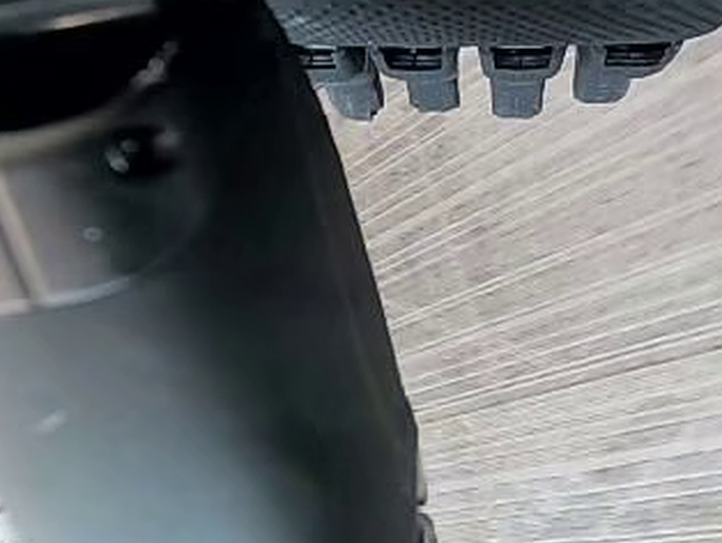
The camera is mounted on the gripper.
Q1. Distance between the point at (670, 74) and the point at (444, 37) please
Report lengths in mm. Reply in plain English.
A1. The point at (670, 74) and the point at (444, 37) sit about 589 millimeters from each other.

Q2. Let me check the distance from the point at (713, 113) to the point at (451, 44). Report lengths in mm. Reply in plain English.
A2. In the real scene, the point at (713, 113) and the point at (451, 44) are separated by 570 millimeters, point to point.

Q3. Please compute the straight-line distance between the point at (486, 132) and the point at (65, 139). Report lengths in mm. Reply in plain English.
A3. Between the point at (486, 132) and the point at (65, 139), the distance is 749 millimeters.

